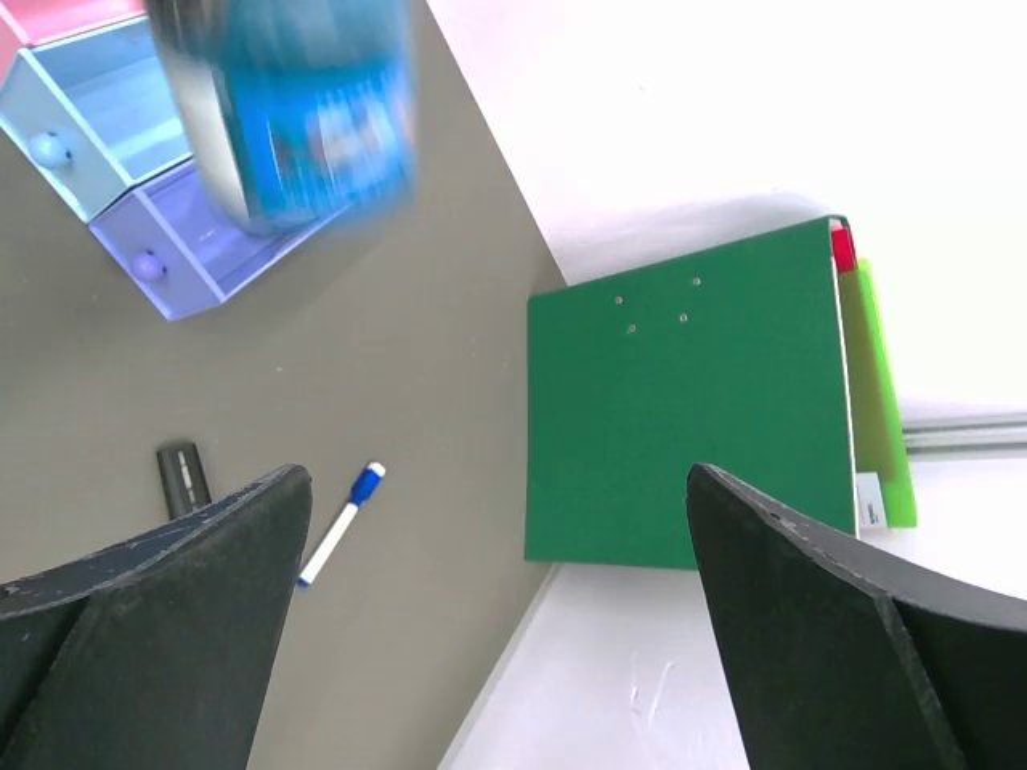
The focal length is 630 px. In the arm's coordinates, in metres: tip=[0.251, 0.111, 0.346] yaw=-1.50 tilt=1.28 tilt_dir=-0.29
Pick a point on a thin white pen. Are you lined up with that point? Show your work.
Thin white pen: pixel (340, 526)
Spot straight below the gripper: (63, 512)
Offset right in the picture ~ 0.183 m
Offset up in the picture ~ -0.004 m
Picture right, in the arm's axes = (cos(yaw), sin(yaw)) = (cos(-1.50), sin(-1.50)) = (0.071, -0.997)
Picture up, in the arm's axes = (-sin(yaw), cos(yaw)) = (0.997, 0.071)
Move = offset right * picture right + offset up * picture up = 0.183 * (0.071, -0.997) + (-0.004) * (0.997, 0.071) = (0.009, -0.183) m
Target = tip + move = (0.251, 0.111) + (0.009, -0.183) = (0.260, -0.072) m
Distance to move = sqrt(0.009**2 + (-0.183)**2) = 0.183 m
Lined up (within 0.02 m)? 0.183 >= 0.02, so no
